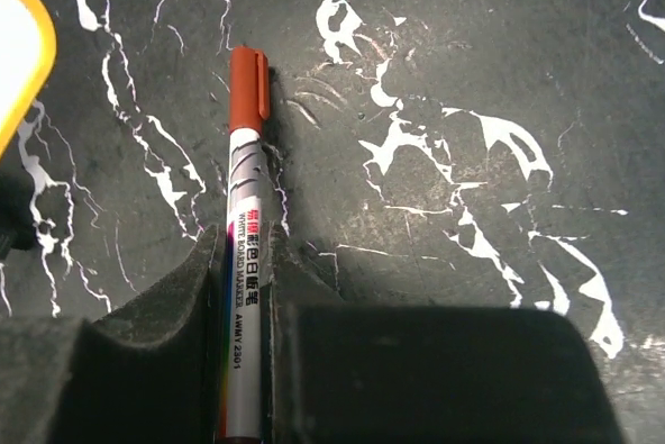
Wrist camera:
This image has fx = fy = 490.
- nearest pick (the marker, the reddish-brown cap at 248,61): The marker.
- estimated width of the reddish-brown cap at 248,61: 1.3cm.
